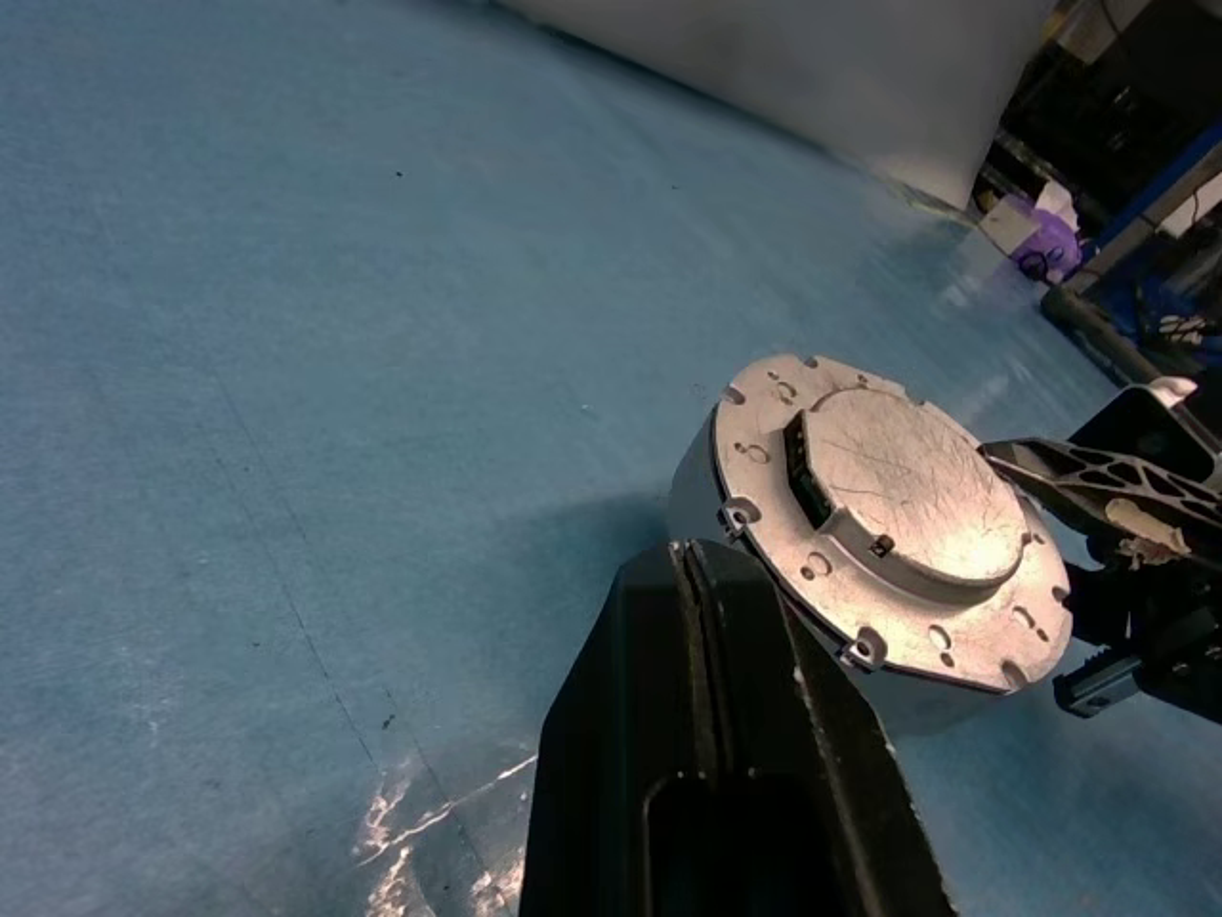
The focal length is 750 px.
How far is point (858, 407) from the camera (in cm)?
17.0
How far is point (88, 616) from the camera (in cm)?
12.2
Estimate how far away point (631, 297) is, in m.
0.317
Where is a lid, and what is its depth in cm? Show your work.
Location: (890, 509)
Edge pixels: (742, 371), (1034, 683)
Apparent span = √((1034 - 742)² + (683 - 371)²) = 427 px
Real span ≈ 8.8 cm
Distance = focal length · real span / apparent span = 750 · 8.8 / 427 = 15.5 cm
